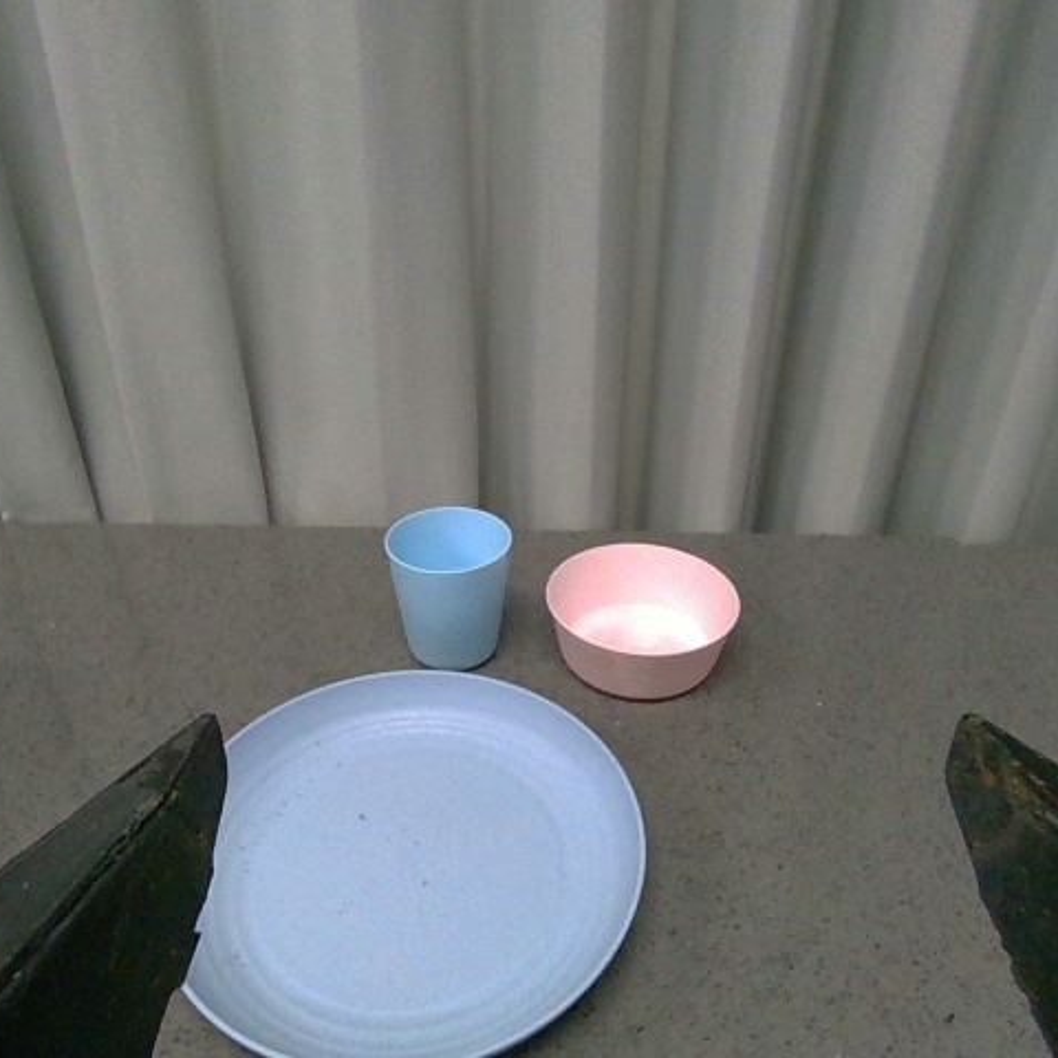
For a two-finger grasp, how wide is the pink bowl at (644, 616)? A rough figure will do.

112 mm

What's the camera's distance to the pink bowl at (644, 616)? A rough figure will do.

593 mm

What's the distance between the pink bowl at (644, 616) and the light blue plate at (430, 876)? A rough figure will do.

248 mm

From the camera, how far is the light blue plate at (430, 876)? A rough figure will do.

411 mm

What's the camera depth reading for the blue cup at (448, 552)? A rough figure will do.

569 mm

